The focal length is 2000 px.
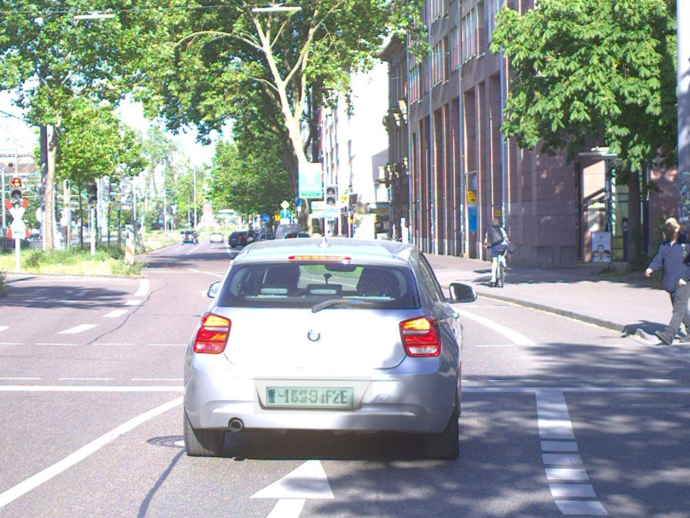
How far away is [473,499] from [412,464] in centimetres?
152

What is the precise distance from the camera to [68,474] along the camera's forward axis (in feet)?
40.3

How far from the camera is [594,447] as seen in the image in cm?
1375

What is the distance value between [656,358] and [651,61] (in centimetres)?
2080

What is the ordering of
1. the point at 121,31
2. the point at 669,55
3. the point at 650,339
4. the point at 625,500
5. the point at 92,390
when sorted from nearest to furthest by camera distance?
the point at 625,500, the point at 92,390, the point at 650,339, the point at 669,55, the point at 121,31

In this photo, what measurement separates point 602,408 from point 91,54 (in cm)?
5251

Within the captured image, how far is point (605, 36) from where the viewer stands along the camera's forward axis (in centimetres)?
4340

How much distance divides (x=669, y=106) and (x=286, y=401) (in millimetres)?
32388

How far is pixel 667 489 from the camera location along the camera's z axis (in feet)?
38.5

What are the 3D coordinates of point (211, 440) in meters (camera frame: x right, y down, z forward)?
(-0.85, 1.15, 12.72)

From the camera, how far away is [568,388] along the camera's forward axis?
62.1 ft

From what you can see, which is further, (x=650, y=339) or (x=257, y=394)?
(x=650, y=339)

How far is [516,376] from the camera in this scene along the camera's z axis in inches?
809

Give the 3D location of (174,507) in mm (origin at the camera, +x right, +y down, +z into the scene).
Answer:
(-933, 1356, 10948)

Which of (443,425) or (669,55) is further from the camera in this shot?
(669,55)

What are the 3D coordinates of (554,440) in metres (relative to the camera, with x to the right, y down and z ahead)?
(1.50, 1.28, 14.23)

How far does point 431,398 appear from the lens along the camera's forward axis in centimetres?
1213

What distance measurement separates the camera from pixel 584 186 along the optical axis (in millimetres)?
65821

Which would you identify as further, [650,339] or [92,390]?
[650,339]

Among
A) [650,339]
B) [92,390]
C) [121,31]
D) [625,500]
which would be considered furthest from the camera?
[121,31]

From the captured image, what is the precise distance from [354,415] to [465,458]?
1061 millimetres

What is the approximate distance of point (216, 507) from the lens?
36.1ft

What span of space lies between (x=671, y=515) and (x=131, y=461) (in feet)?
12.4
